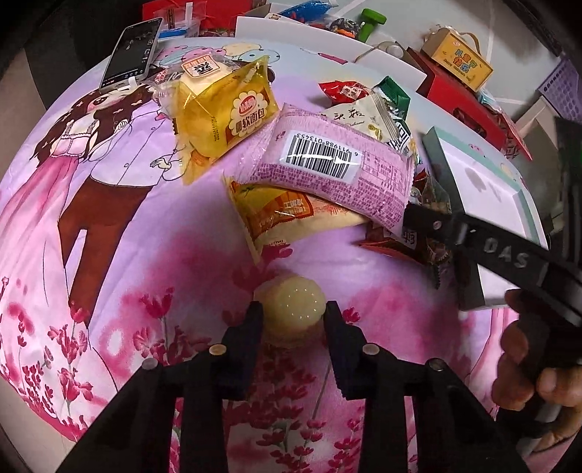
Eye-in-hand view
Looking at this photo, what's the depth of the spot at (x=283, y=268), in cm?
14.5 centimeters
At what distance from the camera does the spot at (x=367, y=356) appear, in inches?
2.8 inches
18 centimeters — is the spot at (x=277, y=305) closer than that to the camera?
Yep
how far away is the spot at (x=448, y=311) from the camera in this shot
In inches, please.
6.2 inches
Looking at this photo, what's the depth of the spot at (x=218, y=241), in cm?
14.2 centimeters
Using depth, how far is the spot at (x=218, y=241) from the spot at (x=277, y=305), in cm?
6.2 centimeters
